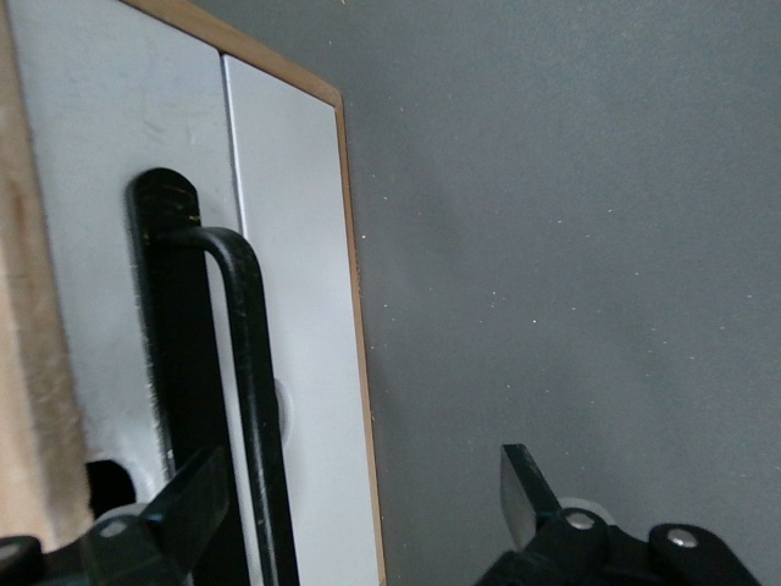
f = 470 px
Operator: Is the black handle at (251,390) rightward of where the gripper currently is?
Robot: no
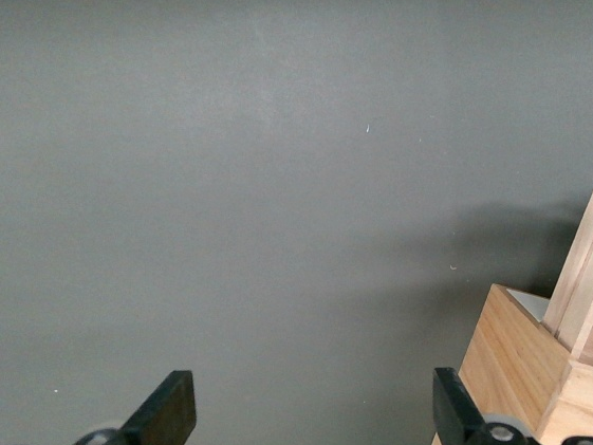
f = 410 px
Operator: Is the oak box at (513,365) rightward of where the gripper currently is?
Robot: yes
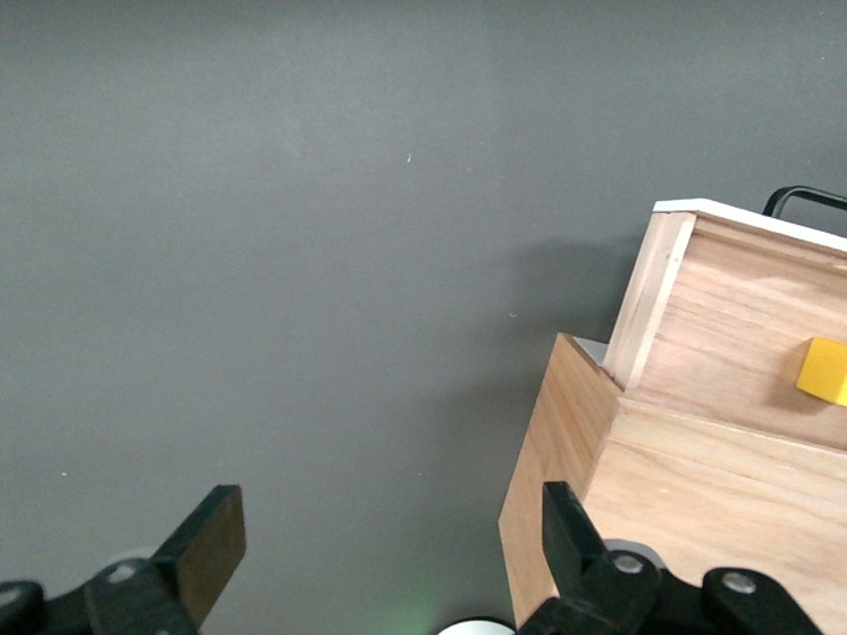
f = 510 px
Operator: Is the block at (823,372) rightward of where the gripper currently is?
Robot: yes
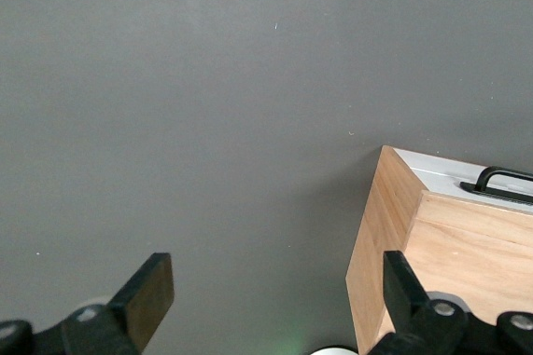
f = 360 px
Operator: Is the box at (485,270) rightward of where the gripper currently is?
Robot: yes
